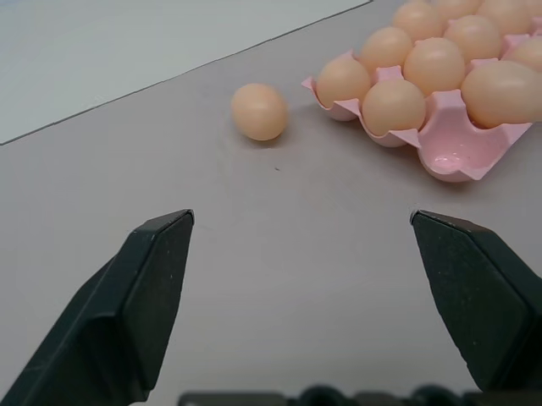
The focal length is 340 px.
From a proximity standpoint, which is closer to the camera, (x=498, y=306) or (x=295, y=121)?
(x=498, y=306)

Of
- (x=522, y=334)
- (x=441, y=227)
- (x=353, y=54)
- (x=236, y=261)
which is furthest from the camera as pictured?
(x=353, y=54)

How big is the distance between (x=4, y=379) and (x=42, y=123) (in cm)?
22.2

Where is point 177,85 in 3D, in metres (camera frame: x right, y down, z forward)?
(-0.087, -0.112, 0.307)

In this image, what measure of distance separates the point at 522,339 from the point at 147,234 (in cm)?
7.7

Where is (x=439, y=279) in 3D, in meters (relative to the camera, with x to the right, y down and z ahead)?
(0.045, 0.020, 0.088)

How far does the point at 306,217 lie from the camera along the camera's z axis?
0.202 m

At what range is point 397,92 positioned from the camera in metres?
0.203

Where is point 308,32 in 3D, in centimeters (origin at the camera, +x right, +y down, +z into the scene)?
(3.9, -18.1, 34.3)

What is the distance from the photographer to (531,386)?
2.36 inches

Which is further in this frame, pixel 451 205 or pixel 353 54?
pixel 353 54

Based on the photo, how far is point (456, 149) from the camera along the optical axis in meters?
0.211

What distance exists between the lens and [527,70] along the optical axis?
197 millimetres

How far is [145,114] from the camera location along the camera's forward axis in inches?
11.15

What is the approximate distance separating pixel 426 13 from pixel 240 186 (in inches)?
7.89

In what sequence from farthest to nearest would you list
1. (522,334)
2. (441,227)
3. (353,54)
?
(353,54), (441,227), (522,334)

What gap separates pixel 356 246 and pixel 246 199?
7.6cm

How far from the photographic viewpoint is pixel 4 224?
0.222 metres

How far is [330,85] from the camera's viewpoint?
226 mm

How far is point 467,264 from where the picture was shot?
75 millimetres

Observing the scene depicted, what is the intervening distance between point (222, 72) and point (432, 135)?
0.198 m

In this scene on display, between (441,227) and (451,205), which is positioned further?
(451,205)
